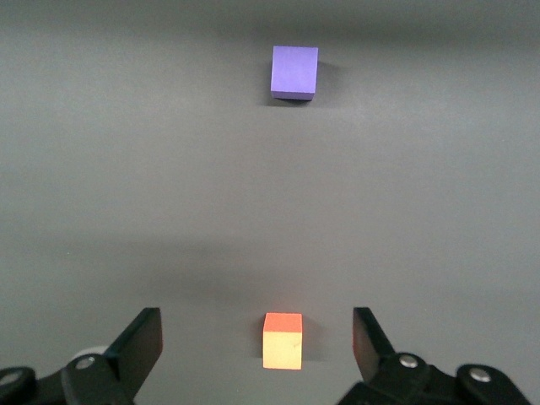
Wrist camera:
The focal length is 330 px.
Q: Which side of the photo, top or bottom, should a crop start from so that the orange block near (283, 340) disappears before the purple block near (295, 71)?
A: bottom
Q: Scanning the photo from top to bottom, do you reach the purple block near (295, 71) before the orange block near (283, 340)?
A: yes
